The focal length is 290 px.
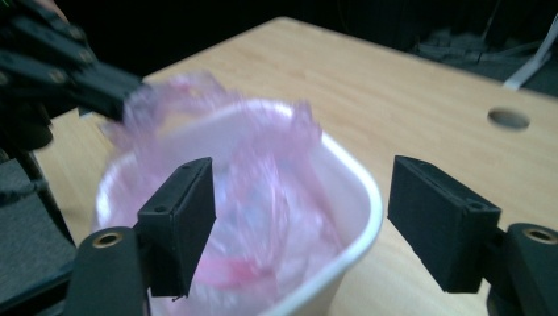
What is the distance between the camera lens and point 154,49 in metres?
1.066

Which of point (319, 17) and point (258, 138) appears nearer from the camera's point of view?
point (258, 138)

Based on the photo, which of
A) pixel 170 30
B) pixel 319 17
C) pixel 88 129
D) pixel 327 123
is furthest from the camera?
pixel 319 17

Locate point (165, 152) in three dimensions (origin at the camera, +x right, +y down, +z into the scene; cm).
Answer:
(-7.2, -0.4, 18.2)

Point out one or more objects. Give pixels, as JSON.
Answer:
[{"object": "pink bag", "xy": [263, 158]}]

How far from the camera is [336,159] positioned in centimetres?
18.9

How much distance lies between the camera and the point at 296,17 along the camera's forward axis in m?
1.507

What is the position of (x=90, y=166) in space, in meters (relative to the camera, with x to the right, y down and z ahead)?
(-0.269, 0.012, 0.406)

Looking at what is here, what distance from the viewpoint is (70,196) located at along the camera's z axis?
1.209 ft

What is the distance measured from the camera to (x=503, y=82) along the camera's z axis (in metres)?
1.565

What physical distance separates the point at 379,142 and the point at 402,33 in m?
1.537

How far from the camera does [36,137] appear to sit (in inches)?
8.04

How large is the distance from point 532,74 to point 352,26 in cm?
102.4

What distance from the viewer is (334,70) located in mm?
531

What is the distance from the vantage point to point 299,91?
0.492 metres

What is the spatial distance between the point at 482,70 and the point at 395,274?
1.877 metres

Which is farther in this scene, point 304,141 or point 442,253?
point 304,141

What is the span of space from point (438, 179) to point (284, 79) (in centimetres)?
46.7
